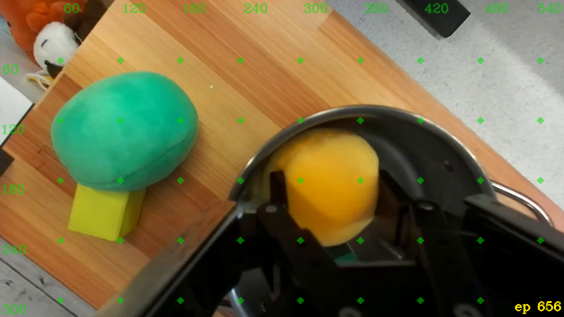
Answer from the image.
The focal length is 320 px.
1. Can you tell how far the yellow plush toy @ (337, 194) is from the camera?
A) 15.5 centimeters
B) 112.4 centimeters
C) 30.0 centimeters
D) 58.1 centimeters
A) 15.5 centimeters
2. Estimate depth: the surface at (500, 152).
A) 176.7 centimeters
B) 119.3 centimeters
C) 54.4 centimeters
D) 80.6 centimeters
D) 80.6 centimeters
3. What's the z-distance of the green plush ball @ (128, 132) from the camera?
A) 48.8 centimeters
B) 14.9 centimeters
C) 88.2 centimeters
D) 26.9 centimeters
B) 14.9 centimeters
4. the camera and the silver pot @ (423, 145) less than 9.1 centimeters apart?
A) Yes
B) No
B) No
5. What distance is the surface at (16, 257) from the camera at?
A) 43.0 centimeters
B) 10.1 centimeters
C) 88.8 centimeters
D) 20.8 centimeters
D) 20.8 centimeters
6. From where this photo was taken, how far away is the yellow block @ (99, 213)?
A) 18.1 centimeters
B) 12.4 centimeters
A) 18.1 centimeters
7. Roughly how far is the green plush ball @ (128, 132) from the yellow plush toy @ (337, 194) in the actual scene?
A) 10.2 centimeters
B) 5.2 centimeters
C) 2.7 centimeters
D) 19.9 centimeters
A) 10.2 centimeters
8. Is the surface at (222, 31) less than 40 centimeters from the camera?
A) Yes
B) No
A) Yes
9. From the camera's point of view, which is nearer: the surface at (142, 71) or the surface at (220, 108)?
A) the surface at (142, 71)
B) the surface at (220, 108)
A) the surface at (142, 71)
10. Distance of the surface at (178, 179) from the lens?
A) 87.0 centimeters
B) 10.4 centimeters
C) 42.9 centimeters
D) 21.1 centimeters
D) 21.1 centimeters
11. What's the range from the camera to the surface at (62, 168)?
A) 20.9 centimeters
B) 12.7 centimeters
A) 20.9 centimeters
